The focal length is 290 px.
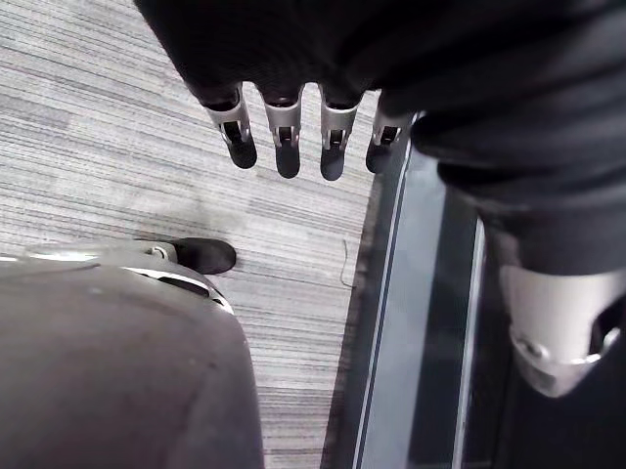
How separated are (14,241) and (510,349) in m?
0.93

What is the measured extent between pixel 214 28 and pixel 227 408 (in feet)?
0.39

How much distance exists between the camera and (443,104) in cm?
6.3

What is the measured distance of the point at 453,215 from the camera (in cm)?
59.7

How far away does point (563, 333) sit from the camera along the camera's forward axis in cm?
8.4

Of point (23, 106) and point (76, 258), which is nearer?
point (76, 258)

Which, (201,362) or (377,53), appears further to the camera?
(201,362)

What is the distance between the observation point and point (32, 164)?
48.0cm

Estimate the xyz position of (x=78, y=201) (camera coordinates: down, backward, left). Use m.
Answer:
(-0.071, -0.499, 0.407)

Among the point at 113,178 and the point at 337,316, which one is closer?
the point at 113,178

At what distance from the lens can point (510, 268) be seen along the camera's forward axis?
3.25 inches

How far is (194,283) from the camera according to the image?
0.733 feet

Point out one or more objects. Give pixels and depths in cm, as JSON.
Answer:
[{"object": "floor", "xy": [118, 128], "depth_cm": 51.8}]

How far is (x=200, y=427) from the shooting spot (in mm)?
94

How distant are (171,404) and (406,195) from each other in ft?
1.73

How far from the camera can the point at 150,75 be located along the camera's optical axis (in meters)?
0.53

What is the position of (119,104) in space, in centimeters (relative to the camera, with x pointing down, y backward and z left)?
(-24.4, -51.9, 35.1)

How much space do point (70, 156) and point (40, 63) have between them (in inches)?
6.27
